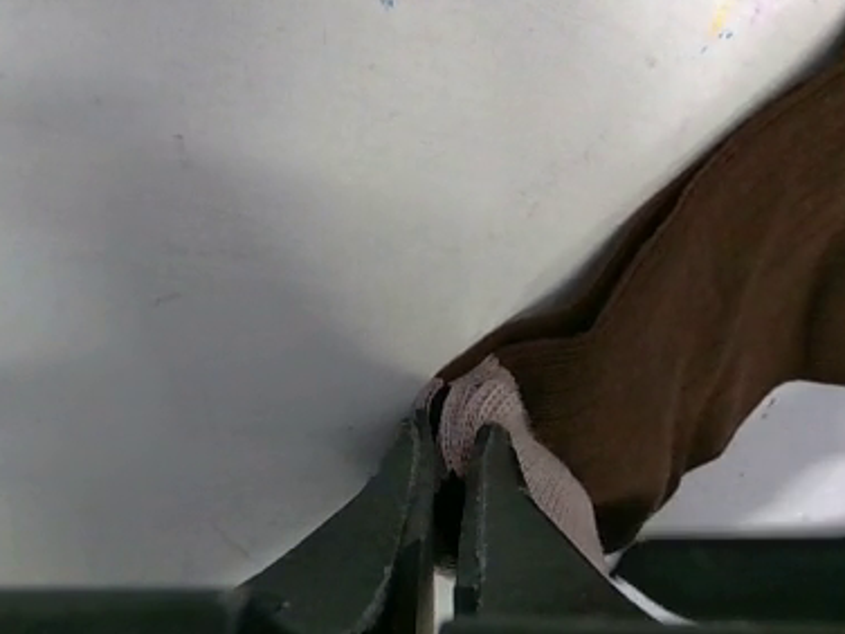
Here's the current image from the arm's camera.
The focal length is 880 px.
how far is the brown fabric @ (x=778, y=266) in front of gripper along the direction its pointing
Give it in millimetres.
48
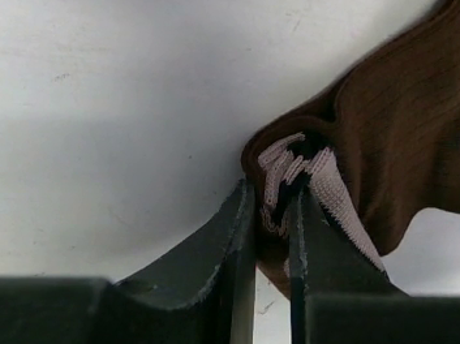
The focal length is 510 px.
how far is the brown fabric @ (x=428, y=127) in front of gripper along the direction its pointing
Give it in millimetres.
33
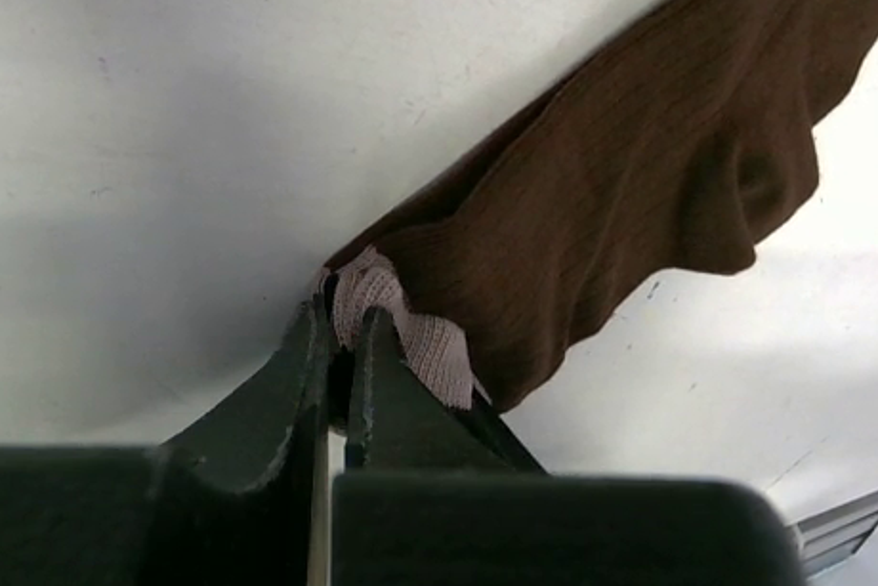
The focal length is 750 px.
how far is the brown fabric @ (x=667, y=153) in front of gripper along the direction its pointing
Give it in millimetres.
49
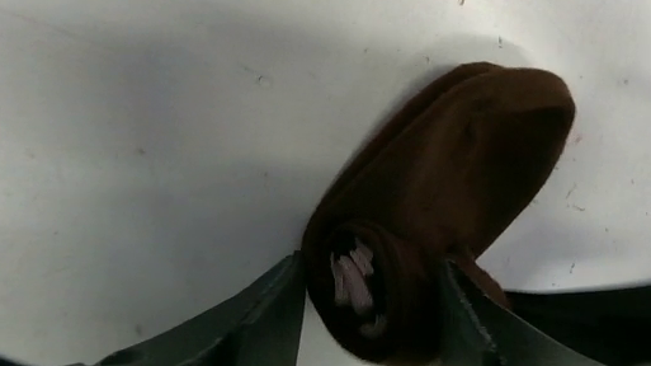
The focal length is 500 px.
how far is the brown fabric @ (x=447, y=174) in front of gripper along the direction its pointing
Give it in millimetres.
37
